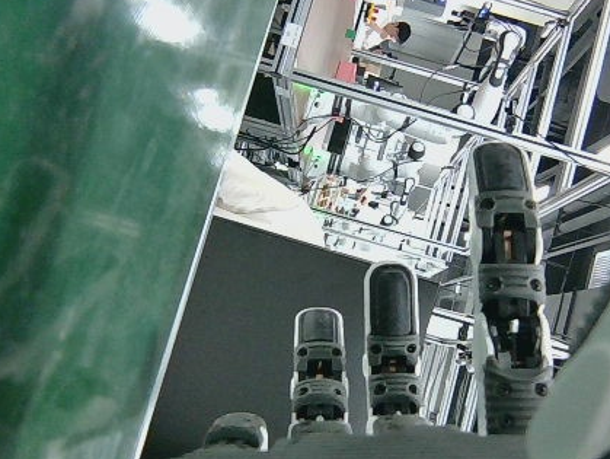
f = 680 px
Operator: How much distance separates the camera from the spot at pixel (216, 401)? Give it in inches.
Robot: The camera is 23.1 inches from the spot at pixel (216, 401).
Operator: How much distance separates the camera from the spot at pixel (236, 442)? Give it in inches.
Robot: The camera is 7.6 inches from the spot at pixel (236, 442).
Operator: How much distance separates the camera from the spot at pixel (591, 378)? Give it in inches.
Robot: The camera is 2.6 inches from the spot at pixel (591, 378).
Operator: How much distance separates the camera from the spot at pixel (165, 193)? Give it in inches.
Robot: The camera is 6.3 inches from the spot at pixel (165, 193).
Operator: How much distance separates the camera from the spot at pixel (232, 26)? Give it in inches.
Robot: The camera is 7.2 inches from the spot at pixel (232, 26).
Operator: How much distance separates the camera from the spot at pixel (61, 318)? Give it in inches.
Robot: The camera is 4.5 inches from the spot at pixel (61, 318).
